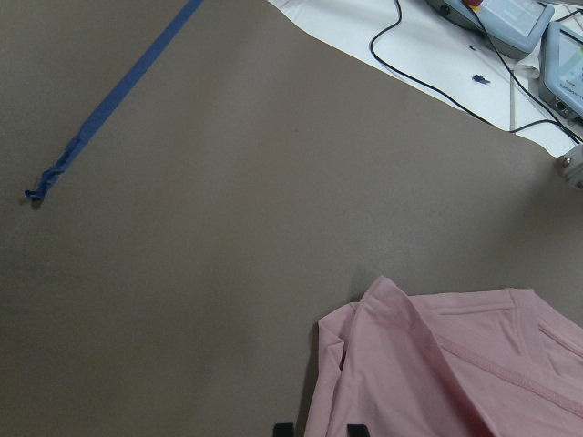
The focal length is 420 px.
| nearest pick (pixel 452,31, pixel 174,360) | pixel 174,360 |
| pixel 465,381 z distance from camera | 26.5 cm |
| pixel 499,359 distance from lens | 28.1 cm |
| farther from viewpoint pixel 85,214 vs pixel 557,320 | pixel 557,320 |
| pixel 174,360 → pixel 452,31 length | 68.0 cm |
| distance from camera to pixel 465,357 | 27.3 cm |
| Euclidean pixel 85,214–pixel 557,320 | 33.2 cm |
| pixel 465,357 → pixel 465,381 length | 1.5 cm |
